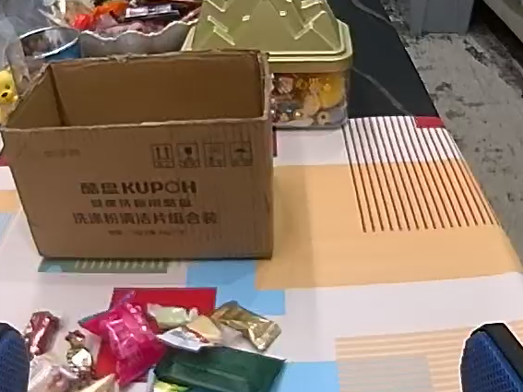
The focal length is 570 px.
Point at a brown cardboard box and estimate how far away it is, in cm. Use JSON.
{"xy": [136, 157], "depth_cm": 46.1}
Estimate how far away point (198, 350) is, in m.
0.417
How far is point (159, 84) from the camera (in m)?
0.583
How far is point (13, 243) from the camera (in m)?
0.572
